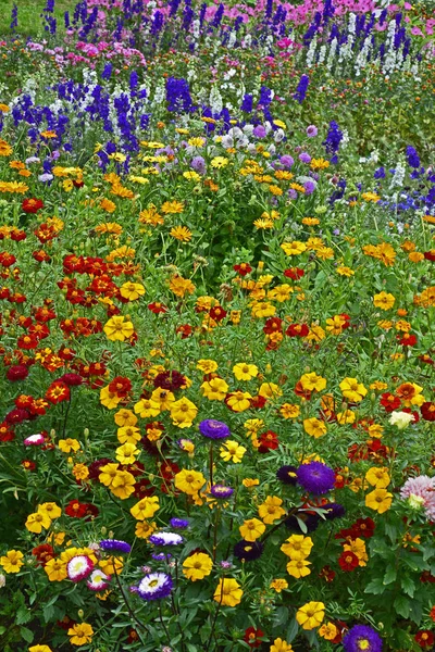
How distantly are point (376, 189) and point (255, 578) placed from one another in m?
4.72

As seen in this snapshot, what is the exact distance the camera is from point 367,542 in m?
2.67

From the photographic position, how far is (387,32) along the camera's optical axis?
11.7 m

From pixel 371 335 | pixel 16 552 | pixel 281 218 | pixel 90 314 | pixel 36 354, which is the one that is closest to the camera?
pixel 16 552

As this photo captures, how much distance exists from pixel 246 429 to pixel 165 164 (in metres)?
3.07

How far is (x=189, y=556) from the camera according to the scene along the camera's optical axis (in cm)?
237

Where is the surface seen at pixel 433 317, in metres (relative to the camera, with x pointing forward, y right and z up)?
(4.39, 1.20, 0.05)

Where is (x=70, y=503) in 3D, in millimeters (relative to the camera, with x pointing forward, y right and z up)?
(2635, -490, -592)

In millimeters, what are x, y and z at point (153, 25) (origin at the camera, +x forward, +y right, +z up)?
(9984, -802, 3792)

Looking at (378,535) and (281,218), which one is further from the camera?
(281,218)

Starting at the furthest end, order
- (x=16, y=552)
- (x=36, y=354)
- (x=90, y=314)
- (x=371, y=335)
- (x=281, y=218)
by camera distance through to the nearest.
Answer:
(x=281, y=218)
(x=371, y=335)
(x=90, y=314)
(x=36, y=354)
(x=16, y=552)

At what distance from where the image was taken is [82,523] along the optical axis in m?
2.63

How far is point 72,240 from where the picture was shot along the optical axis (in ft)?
14.5

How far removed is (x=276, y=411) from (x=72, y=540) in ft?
3.03

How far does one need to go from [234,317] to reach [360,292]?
133 centimetres

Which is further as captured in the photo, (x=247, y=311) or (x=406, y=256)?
(x=406, y=256)

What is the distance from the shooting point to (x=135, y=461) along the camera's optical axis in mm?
2723

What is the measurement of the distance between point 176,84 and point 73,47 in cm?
364

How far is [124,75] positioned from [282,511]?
734 centimetres

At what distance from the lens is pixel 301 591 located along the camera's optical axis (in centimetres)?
256

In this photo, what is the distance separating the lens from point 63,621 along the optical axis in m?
2.52

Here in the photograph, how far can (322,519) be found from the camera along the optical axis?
2586mm

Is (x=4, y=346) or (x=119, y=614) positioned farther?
(x=4, y=346)
